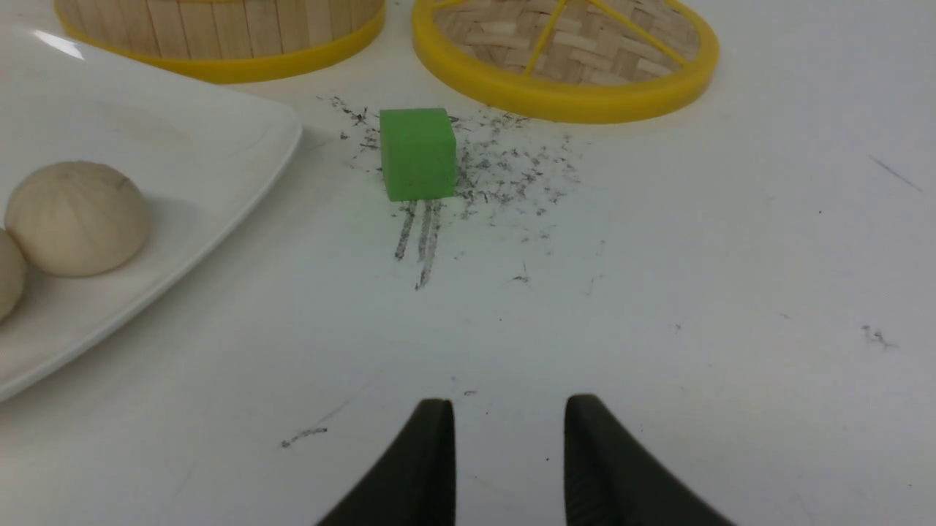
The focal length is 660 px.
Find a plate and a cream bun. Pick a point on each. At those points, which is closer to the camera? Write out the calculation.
Plate: pixel (183, 145), depth: about 35.5 cm
Cream bun: pixel (77, 217), depth: about 26.1 cm
Compare the depths: 26.1 < 35.5
Answer: cream bun
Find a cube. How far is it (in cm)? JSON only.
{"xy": [417, 153], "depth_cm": 33.0}
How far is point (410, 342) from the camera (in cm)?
27.6
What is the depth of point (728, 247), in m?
0.336
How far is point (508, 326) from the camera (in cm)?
28.7
